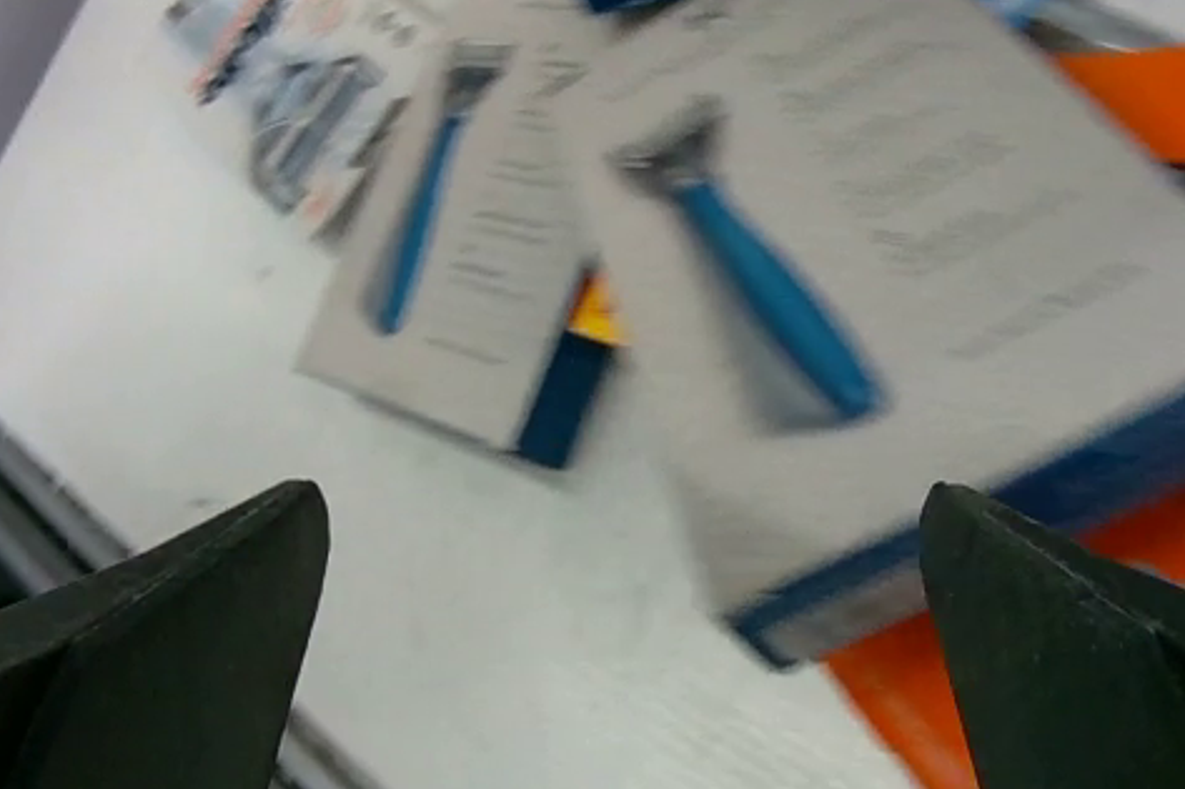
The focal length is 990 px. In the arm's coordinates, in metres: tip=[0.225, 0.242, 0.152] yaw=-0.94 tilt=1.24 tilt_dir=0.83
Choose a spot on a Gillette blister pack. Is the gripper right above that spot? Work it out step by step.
Gillette blister pack: pixel (905, 269)
Spot straight below the gripper: (726, 529)
Error right in the picture: about 0.033 m
Error up in the picture: about 0.052 m
Picture right, in the arm's axes = (cos(yaw), sin(yaw)) = (cos(-0.94), sin(-0.94)) = (0.590, -0.808)
Picture up, in the arm's axes = (-sin(yaw), cos(yaw)) = (0.808, 0.590)
Move = error right * picture right + error up * picture up = 0.033 * (0.590, -0.808) + 0.052 * (0.808, 0.590) = (0.061, 0.004) m
Goal = tip + move = (0.225, 0.242) + (0.061, 0.004) = (0.286, 0.246) m
Length of the move = sqrt(0.061^2 + 0.004^2) = 0.061 m
Lined up (within 0.02 m)? 0.061 >= 0.02, so no
